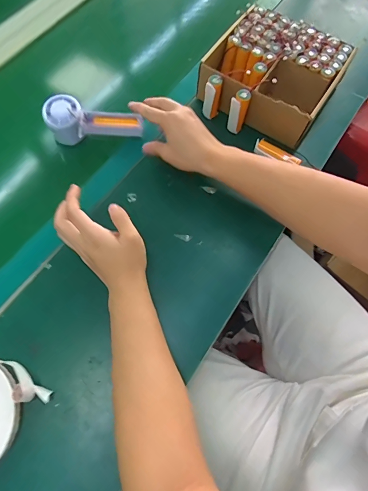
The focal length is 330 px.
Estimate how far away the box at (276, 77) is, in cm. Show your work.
Opposite edges: (302, 21), (234, 133)
Actual size ≈ 21.3 cm
Apparent size = √((302 - 234)² + (133 - 21)²) = 131 px
Depth = focal length × actual size / apparent size = 330 × 21.3 / 131 = 53.7 cm
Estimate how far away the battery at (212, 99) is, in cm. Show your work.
Opposite edges: (215, 73), (208, 119)
Actual size ≈ 7.2 cm
Apparent size = √((215 - 208)² + (119 - 73)²) = 47 px
Depth = focal length × actual size / apparent size = 330 × 7.2 / 47 = 50.6 cm
